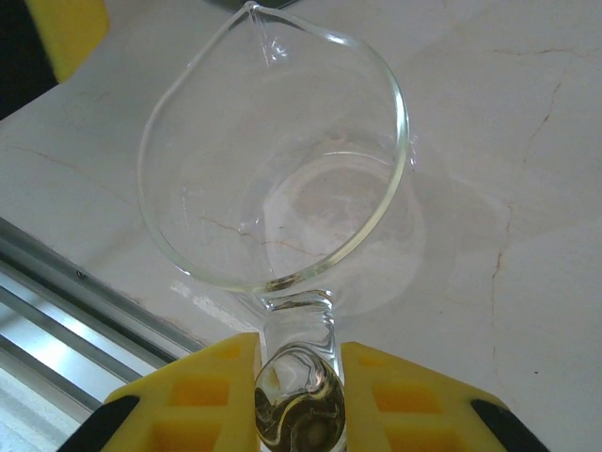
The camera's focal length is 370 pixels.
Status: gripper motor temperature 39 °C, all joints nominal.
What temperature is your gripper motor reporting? My gripper motor is reporting 39 °C.
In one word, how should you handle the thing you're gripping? Gently
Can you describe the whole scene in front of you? My yellow gripper fingers are closed around the handle of a clear glass jug with a pouring spout. The jug is over a pale, marble-like surface with thin brownish veins. A metal track with ridges runs along the lower left.
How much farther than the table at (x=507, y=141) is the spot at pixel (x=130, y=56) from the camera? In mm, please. The spot at pixel (x=130, y=56) is more remote from the camera than the table at (x=507, y=141) by 55 mm.
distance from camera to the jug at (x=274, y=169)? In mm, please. The jug at (x=274, y=169) appears at a camera distance of 213 mm.
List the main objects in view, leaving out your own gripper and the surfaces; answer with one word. Jug
